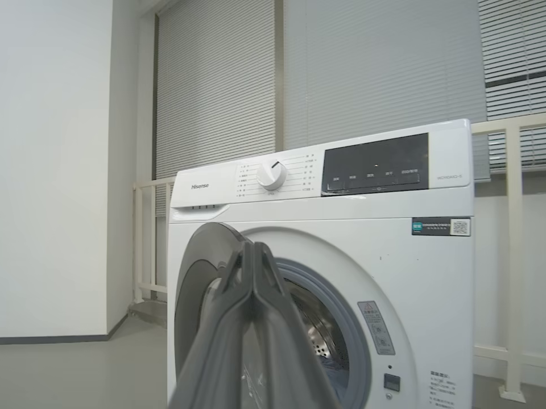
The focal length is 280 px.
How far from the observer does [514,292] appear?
926mm

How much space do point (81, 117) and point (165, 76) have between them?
1.916 ft

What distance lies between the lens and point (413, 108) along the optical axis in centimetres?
104.6

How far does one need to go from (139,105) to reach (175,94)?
28.7 centimetres

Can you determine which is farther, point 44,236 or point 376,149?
point 44,236

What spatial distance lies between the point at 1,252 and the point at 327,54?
1.819 m

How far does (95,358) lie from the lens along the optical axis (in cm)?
120.5

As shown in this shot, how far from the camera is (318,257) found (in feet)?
1.481

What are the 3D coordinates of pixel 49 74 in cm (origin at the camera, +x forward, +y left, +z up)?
(130.2, 115.3, 67.8)

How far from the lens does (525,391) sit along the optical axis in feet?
2.884

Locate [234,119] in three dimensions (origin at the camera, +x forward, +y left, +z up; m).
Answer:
(1.425, 0.198, 0.439)

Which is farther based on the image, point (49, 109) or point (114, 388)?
point (49, 109)

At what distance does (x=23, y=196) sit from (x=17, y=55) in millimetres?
723

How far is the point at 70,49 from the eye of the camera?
1343 millimetres

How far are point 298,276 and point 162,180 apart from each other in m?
1.348

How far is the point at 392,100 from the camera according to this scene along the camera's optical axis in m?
1.079

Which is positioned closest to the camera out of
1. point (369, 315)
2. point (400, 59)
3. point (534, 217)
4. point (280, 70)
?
point (369, 315)

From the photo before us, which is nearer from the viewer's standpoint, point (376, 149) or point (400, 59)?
point (376, 149)

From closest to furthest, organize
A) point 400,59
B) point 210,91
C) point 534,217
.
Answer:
point 534,217
point 400,59
point 210,91

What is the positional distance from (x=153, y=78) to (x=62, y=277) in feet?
4.329

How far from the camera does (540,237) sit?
3.001 feet

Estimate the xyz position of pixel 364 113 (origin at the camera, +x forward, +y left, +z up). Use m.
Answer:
(1.125, -0.353, 0.354)

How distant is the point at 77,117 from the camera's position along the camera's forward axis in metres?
1.364
